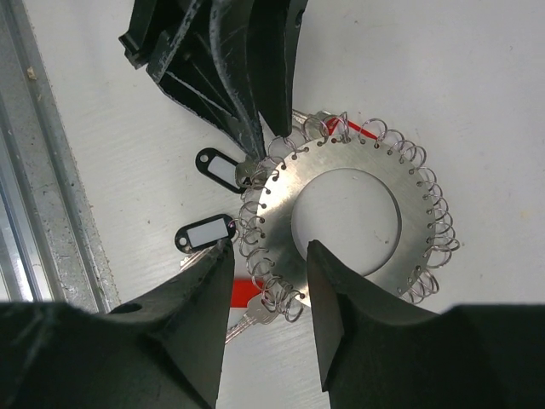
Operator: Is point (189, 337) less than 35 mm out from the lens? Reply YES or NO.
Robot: NO
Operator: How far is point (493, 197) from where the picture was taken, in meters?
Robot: 0.268 m
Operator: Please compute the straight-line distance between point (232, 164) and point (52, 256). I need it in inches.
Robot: 6.3 in
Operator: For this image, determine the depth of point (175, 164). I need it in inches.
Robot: 10.3 in
